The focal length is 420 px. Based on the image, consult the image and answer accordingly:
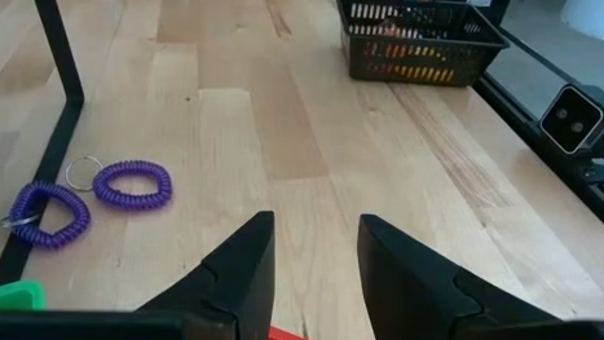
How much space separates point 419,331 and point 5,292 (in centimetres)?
16.1

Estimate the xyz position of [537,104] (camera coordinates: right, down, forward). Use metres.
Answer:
(0.225, -0.064, 0.414)

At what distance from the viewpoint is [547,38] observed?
2611 millimetres

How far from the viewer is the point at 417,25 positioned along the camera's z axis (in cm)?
48.6

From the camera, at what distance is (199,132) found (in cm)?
33.7

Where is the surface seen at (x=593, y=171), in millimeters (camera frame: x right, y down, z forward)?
(223, 1, 335)

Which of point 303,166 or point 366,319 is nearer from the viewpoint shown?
point 366,319

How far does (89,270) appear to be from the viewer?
23.2 cm

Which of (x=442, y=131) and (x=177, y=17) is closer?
(x=442, y=131)

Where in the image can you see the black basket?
(419, 39)

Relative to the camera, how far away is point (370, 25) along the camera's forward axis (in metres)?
0.483

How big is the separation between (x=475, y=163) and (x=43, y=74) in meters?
0.397

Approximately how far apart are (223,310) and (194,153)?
0.272 m

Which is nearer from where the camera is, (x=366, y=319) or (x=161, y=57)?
(x=366, y=319)

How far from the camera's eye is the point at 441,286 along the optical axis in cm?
7.0

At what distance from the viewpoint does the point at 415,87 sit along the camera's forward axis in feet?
1.415

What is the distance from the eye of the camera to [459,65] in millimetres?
415

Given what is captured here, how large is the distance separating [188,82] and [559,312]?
33.8 cm
